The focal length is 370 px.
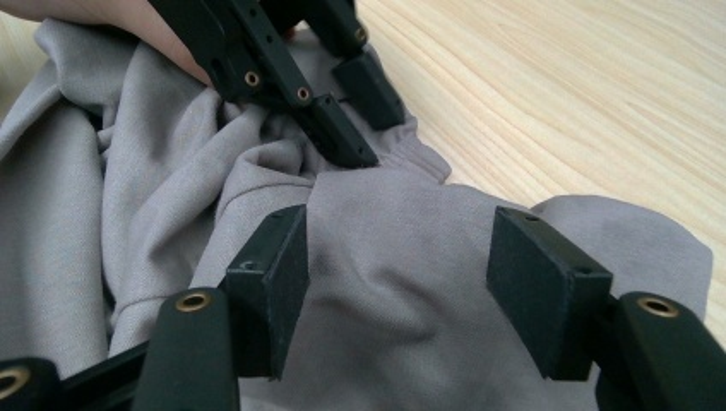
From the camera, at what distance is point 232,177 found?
0.536 ft

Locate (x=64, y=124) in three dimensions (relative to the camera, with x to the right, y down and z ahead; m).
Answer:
(-0.162, -0.045, 0.201)

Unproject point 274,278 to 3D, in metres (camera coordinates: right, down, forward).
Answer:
(-0.017, 0.014, 0.072)

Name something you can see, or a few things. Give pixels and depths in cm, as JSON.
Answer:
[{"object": "garment", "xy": [88, 172], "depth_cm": 18.7}]

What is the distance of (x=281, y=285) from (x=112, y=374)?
32 millimetres

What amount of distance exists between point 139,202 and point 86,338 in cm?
6.2

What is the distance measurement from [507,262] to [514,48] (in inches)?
7.98

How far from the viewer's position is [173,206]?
159 millimetres

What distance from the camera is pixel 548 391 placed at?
0.386 feet

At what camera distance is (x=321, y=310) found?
128 millimetres

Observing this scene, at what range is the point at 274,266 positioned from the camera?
0.073 m

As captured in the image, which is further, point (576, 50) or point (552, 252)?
point (576, 50)

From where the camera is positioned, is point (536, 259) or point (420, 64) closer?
point (536, 259)

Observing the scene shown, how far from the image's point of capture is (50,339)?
0.140m

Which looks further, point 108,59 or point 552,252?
point 108,59

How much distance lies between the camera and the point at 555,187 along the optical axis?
0.187m

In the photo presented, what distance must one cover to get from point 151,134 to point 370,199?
120 millimetres

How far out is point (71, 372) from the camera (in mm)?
131
